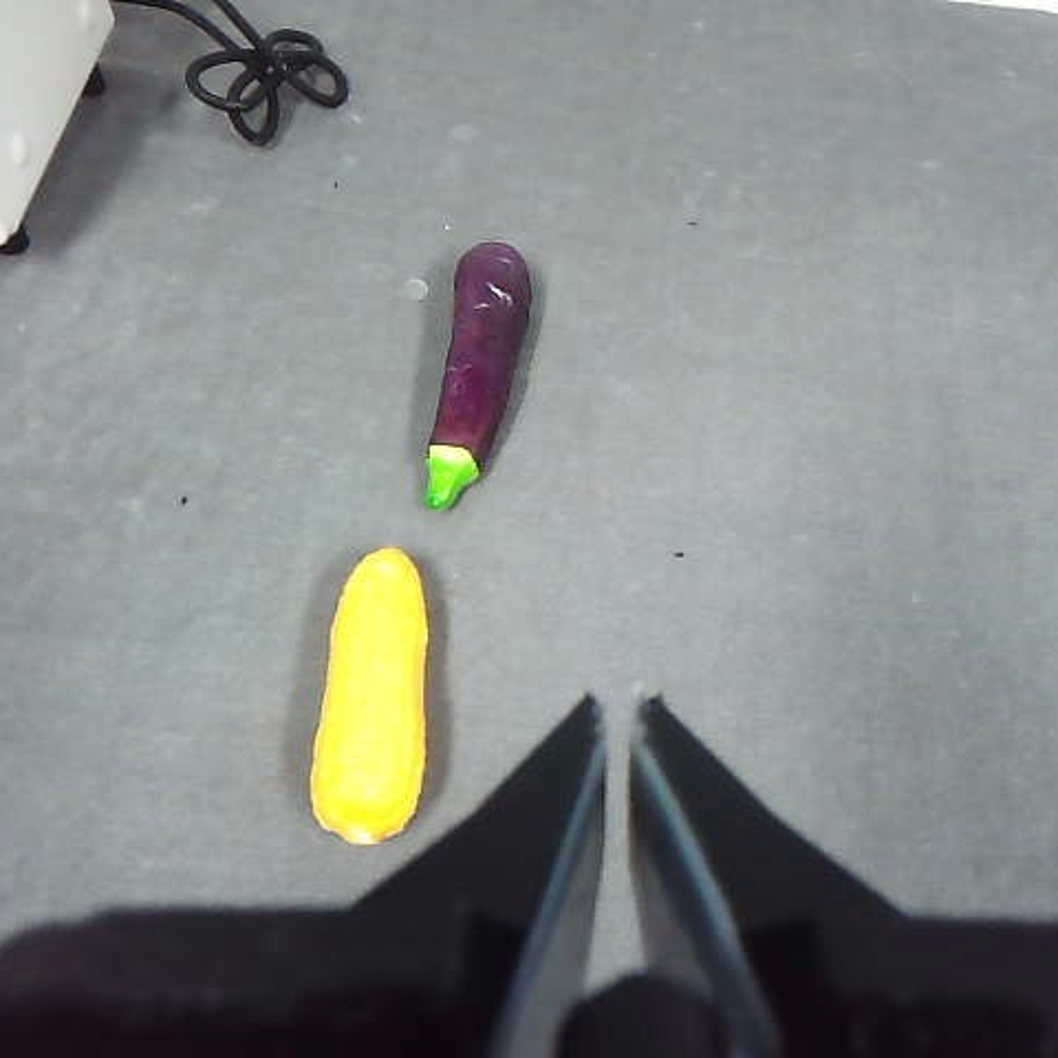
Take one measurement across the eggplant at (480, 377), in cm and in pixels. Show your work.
Actual size: about 3.3 cm
Edge pixels: (446, 372), (509, 382)
Apparent size = sqrt((509 - 446)^2 + (382 - 372)^2) = 64 px
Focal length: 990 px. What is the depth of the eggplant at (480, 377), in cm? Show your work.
Depth = focal length * actual size / apparent size = 990 * 3.3 / 64 = 51.0 cm
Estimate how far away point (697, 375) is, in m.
0.57
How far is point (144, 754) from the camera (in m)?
0.42
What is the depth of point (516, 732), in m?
0.45
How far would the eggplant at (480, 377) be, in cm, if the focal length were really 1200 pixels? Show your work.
Depth = focal length * actual size / apparent size = 1200 * 3.3 / 64 = 61.9 cm
